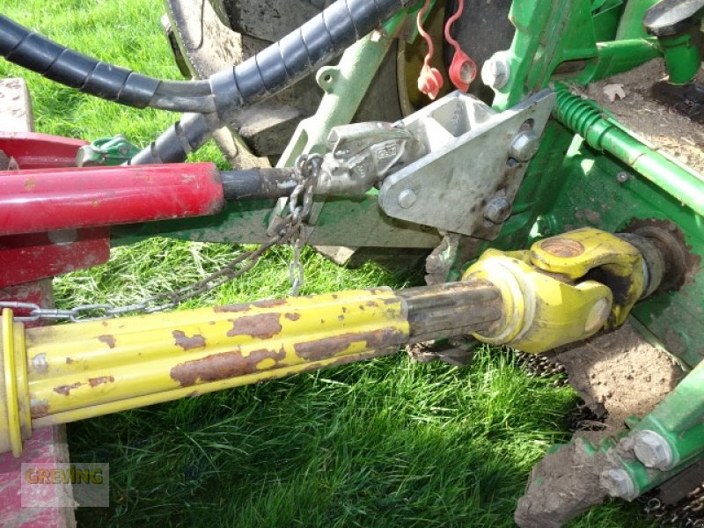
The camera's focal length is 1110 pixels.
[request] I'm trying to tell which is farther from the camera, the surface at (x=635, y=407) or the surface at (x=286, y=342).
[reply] As for the surface at (x=635, y=407) and the surface at (x=286, y=342), the farther away is the surface at (x=635, y=407).
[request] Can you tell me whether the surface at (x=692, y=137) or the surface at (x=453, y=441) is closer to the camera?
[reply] Measured from the camera, the closer of the surface at (x=692, y=137) and the surface at (x=453, y=441) is the surface at (x=692, y=137).
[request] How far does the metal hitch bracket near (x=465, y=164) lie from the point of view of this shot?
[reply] The picture puts the metal hitch bracket near (x=465, y=164) at a depth of 122 cm.
